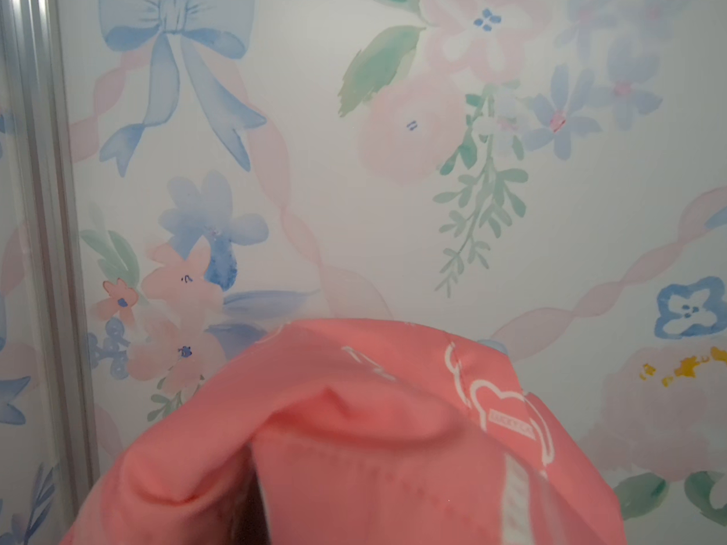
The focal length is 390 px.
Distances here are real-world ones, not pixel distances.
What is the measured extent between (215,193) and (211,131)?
0.181ft

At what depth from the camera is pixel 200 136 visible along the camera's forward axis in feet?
1.141

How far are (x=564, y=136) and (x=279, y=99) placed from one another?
9.70 inches

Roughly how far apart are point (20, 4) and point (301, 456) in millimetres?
427

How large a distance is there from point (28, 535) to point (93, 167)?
0.399m

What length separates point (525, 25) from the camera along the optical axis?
1.125ft

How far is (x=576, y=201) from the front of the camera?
386mm

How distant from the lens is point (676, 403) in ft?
1.466

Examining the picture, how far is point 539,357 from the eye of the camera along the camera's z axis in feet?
1.410

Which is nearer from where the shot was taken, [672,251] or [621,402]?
[672,251]

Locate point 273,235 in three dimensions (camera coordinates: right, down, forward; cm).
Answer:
(-9.2, -3.4, 38.1)

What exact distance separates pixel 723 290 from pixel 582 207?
14.1cm

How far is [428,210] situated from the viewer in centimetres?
38.2

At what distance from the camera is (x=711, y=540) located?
1.621 ft

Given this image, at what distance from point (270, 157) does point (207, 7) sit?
0.131 metres

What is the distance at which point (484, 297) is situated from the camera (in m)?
0.410

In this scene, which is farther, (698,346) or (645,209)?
(698,346)

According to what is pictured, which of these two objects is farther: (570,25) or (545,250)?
(545,250)

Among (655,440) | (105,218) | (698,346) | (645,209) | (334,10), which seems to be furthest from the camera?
(655,440)

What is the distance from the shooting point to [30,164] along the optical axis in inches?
12.35

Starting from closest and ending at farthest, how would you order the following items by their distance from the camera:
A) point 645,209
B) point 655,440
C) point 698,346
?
point 645,209 → point 698,346 → point 655,440

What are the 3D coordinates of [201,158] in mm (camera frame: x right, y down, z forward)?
(-158, -103, 353)

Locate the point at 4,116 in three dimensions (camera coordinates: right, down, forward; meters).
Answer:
(-0.318, -0.130, 0.287)
